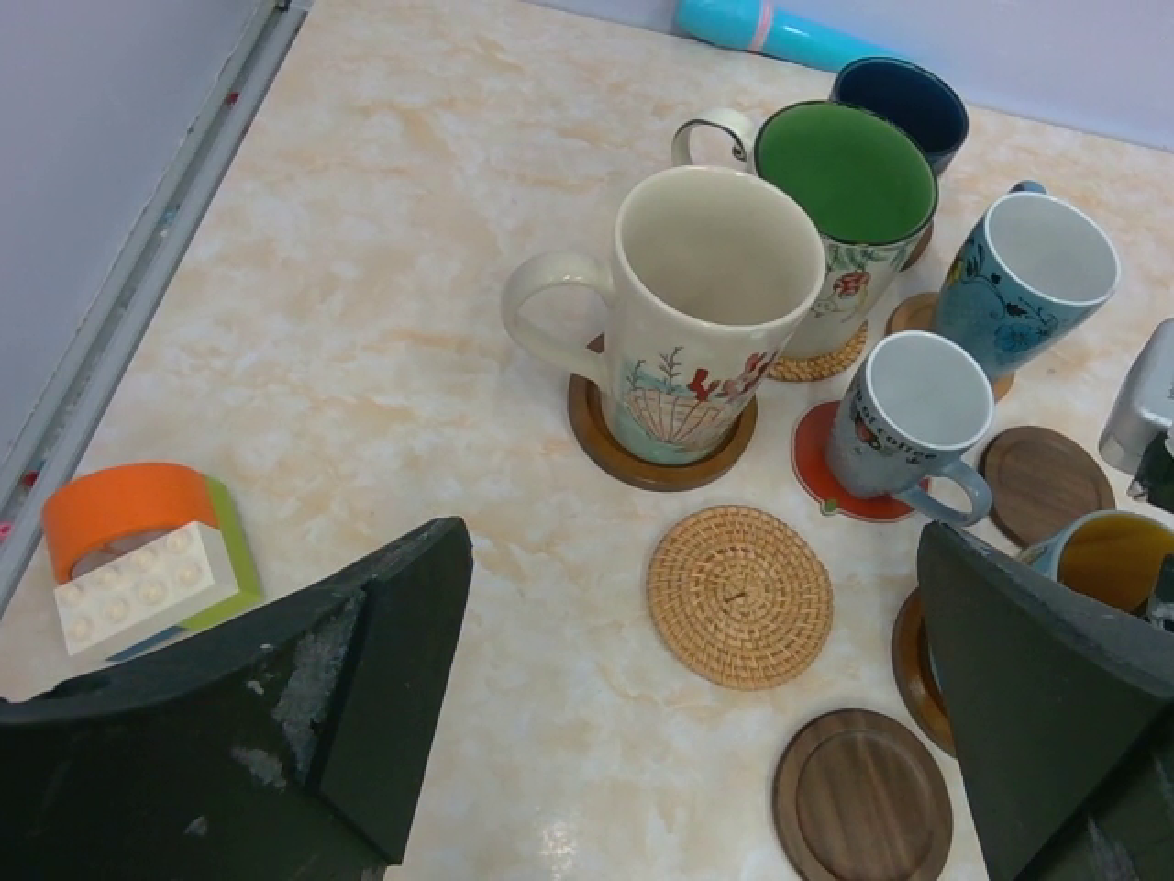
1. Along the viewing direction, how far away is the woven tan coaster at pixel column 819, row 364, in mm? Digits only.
496
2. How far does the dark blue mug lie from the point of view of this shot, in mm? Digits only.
519
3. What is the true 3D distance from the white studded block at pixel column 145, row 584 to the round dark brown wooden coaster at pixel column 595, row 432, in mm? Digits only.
218
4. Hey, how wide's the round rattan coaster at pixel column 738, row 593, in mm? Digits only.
101
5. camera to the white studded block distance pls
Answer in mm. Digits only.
329
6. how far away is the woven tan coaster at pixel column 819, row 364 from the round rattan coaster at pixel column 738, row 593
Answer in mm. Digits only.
161
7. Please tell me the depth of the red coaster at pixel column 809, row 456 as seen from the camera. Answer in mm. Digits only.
465
